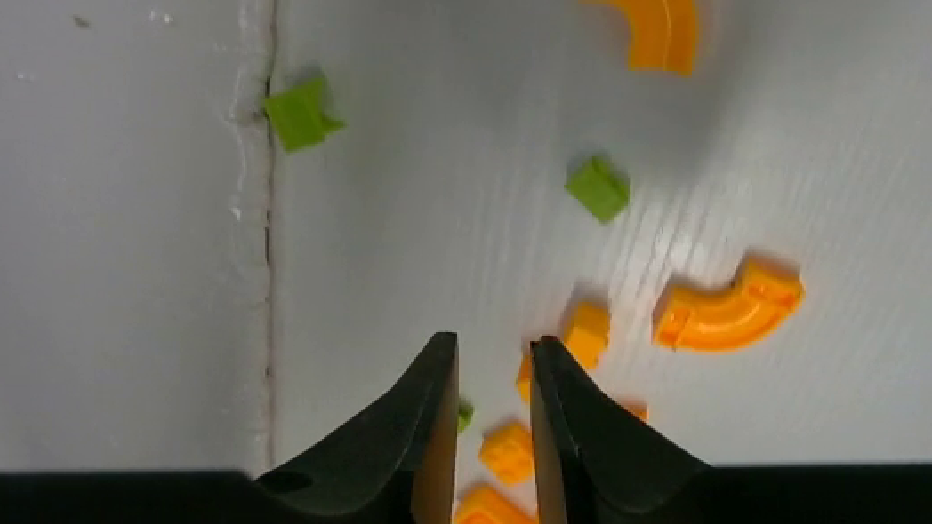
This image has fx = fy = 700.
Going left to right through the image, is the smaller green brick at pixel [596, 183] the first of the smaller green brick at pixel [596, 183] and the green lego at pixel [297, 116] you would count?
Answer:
No.
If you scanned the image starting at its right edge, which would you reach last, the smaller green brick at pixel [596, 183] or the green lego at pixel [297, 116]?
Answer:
The green lego.
